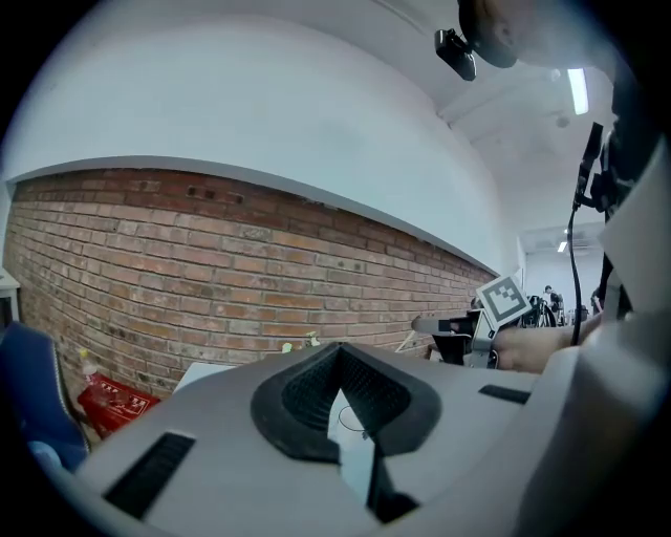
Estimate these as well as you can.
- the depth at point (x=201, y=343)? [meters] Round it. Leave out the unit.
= 0.44
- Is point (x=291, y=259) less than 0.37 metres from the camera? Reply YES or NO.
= NO
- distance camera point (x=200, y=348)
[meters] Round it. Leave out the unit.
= 0.44
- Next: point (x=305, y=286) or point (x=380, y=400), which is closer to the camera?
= point (x=380, y=400)
